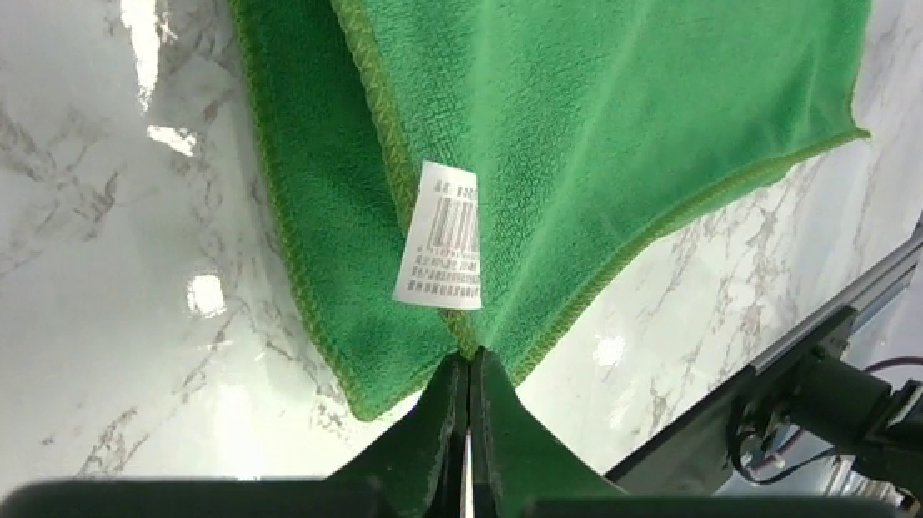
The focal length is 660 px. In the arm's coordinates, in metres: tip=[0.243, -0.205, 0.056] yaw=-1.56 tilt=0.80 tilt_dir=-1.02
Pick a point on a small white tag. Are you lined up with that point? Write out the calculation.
Small white tag: pixel (442, 250)
Going straight down, the gripper lands at: (367, 301)
Gap right in the image ≈ -0.003 m
Gap up in the image ≈ 0.029 m
Image right, in the arm's axes = (cos(yaw), sin(yaw)) = (cos(-1.56), sin(-1.56)) = (0.011, -1.000)
Image up, in the arm's axes = (-sin(yaw), cos(yaw)) = (1.000, 0.011)
Move = gap right × image right + gap up × image up = -0.003 × (0.011, -1.000) + 0.029 × (1.000, 0.011) = (0.029, 0.003) m
Target = tip + move = (0.243, -0.205) + (0.029, 0.003) = (0.272, -0.202) m
Length of the move = √(0.029² + 0.003²) = 0.029 m
Lined up (within 0.02 m)? 0.029 ≥ 0.02, so no
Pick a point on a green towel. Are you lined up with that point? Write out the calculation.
Green towel: pixel (627, 52)
Going straight down, the gripper lands at: (367, 301)
Gap right in the image ≈ 0.105 m
Gap up in the image ≈ 0.053 m
Image right, in the arm's axes = (cos(yaw), sin(yaw)) = (cos(-1.56), sin(-1.56)) = (0.011, -1.000)
Image up, in the arm's axes = (-sin(yaw), cos(yaw)) = (1.000, 0.011)
Move = gap right × image right + gap up × image up = 0.105 × (0.011, -1.000) + 0.053 × (1.000, 0.011) = (0.054, -0.104) m
Target = tip + move = (0.243, -0.205) + (0.054, -0.104) = (0.297, -0.309) m
Length of the move = √(0.054² + (-0.104)²) = 0.117 m
Lined up (within 0.02 m)? 0.117 ≥ 0.02, so no
